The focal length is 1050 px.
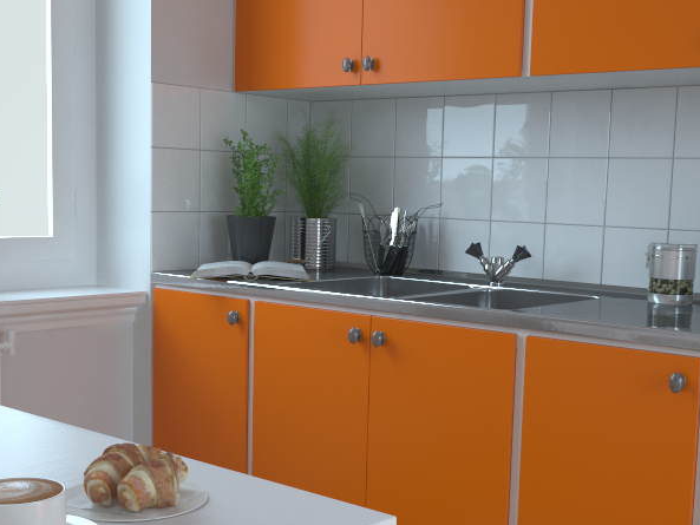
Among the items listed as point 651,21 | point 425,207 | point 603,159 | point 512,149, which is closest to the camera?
point 651,21

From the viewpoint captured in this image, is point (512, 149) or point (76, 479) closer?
point (76, 479)

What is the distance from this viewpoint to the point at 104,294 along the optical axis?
119 inches

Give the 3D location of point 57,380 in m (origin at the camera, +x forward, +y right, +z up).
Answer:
(2.99, -0.83, -0.34)

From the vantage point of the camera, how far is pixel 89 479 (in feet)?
3.68

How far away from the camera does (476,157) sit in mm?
3146

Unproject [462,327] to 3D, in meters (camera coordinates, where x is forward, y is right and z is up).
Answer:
(2.39, 0.26, -0.15)

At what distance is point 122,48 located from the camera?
315 cm

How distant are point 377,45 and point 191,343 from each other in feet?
3.24

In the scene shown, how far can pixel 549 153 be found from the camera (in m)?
2.98

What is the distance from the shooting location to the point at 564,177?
2947mm

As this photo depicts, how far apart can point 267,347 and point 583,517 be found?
0.99 metres

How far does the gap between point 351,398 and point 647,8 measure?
45.5 inches

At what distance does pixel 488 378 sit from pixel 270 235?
1.06m

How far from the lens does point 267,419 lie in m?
2.81

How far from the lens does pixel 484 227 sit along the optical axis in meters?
3.13

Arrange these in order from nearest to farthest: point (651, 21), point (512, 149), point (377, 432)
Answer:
point (651, 21) < point (377, 432) < point (512, 149)

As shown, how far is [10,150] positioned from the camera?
303 cm

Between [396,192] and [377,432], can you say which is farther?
[396,192]

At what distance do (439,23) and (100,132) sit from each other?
112 centimetres

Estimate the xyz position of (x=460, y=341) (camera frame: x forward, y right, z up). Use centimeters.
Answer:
(238, 25, -18)

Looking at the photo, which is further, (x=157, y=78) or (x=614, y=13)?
(x=157, y=78)

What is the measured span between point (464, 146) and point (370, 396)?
37.6 inches
